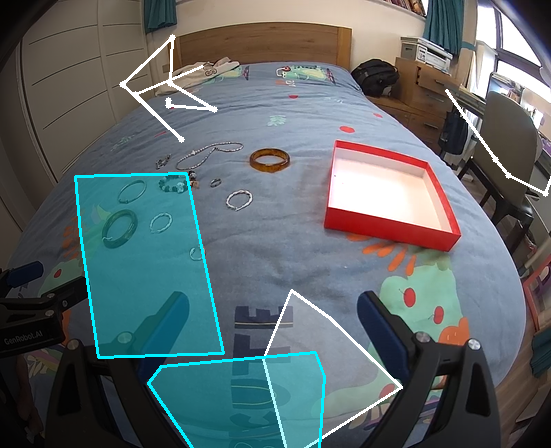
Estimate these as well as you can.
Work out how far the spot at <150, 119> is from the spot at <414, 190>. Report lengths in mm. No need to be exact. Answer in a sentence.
In the real scene, the spot at <150, 119> and the spot at <414, 190> are separated by 923 mm, point to point.
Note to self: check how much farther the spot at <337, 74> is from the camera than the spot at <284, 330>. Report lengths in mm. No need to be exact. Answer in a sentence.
Depth-wise, the spot at <337, 74> exceeds the spot at <284, 330> by 890 mm.
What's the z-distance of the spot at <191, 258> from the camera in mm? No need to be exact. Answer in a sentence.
The spot at <191, 258> sits 252 mm from the camera.
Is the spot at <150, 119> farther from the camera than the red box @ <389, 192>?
Yes.
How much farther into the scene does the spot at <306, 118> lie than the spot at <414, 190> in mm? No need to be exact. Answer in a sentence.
With the spot at <414, 190> set to zero depth, the spot at <306, 118> sits at 236 mm.
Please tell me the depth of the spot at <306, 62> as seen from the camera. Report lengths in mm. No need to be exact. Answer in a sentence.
The distance between the lens and the spot at <306, 62> is 1165 mm.
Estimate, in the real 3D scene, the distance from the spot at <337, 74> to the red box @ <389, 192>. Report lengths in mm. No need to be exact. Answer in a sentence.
Measured in 3D, the distance from the spot at <337, 74> to the red box @ <389, 192> is 1276 mm.
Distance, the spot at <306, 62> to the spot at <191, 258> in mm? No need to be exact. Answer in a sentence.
As the crow flies, the spot at <306, 62> to the spot at <191, 258> is 1606 mm.
